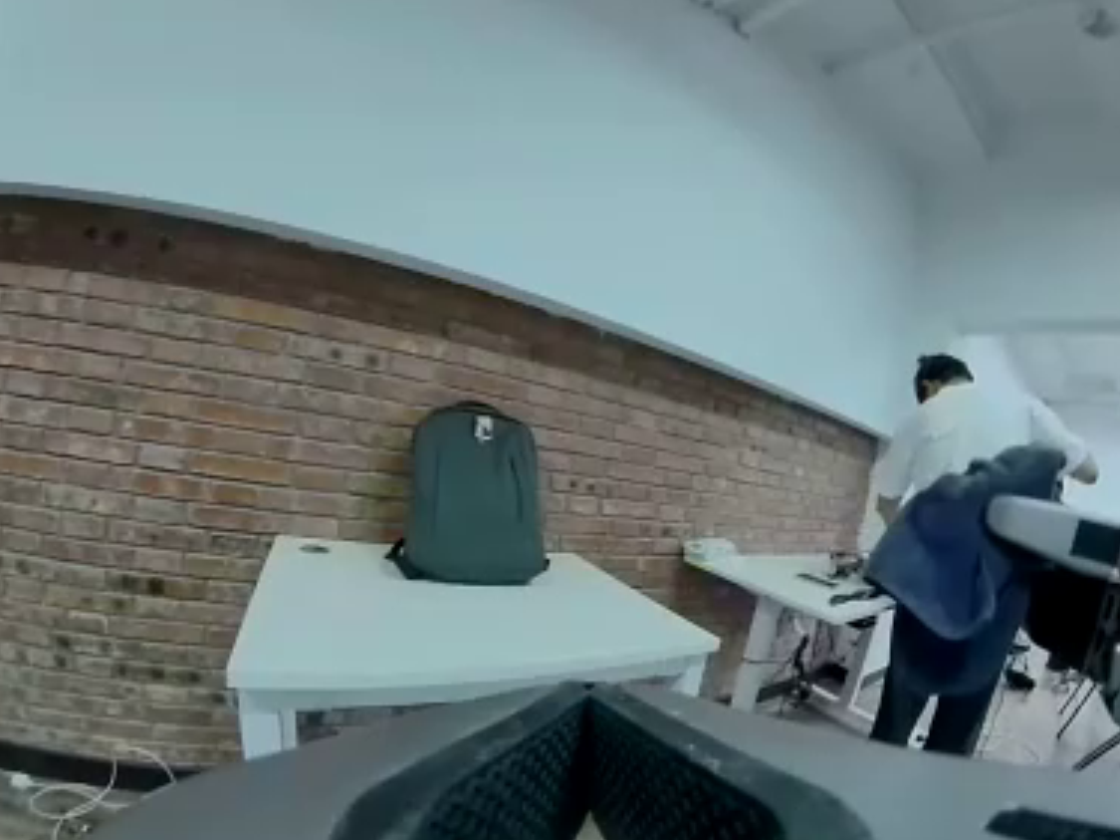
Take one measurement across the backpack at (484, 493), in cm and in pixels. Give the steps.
Actual size: about 29.1 cm
Endpoints: (407, 493), (542, 493)
Apparent size = 542 - 407 = 135 px
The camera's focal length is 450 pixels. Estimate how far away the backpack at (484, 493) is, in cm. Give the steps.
Depth = focal length * actual size / apparent size = 450 * 29.1 / 135 = 97.0 cm
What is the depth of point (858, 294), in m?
1.790
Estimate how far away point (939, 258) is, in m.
2.067
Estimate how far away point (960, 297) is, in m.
1.985
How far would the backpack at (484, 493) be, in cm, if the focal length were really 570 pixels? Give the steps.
Depth = focal length * actual size / apparent size = 570 * 29.1 / 135 = 122.9 cm
